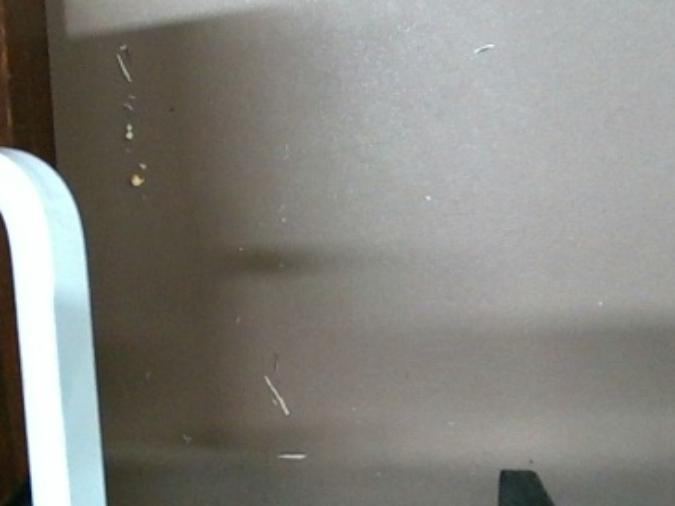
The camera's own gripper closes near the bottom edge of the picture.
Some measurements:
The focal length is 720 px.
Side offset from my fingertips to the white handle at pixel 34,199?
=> Left 4.3 centimeters
